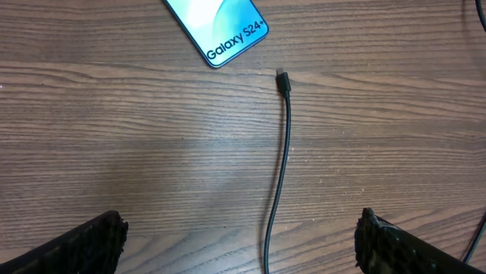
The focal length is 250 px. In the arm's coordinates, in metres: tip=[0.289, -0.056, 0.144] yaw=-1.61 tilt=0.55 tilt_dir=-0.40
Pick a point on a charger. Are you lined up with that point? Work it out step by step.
Charger: pixel (288, 114)
Spot straight below the gripper: (208, 179)
Offset right in the image ≈ 0.079 m
Offset up in the image ≈ 0.066 m
Image right, in the arm's axes = (cos(yaw), sin(yaw)) = (cos(-1.61), sin(-1.61)) = (-0.039, -0.999)
Image up, in the arm's axes = (-sin(yaw), cos(yaw)) = (0.999, -0.039)
Move = offset right × image right + offset up × image up = 0.079 × (-0.039, -0.999) + 0.066 × (0.999, -0.039) = (0.063, -0.081) m
Target = tip + move = (0.289, -0.056) + (0.063, -0.081) = (0.352, -0.137) m
Length of the move = √(0.063² + (-0.081)²) = 0.103 m
Lined up (within 0.02 m)? 0.103 ≥ 0.02, so no
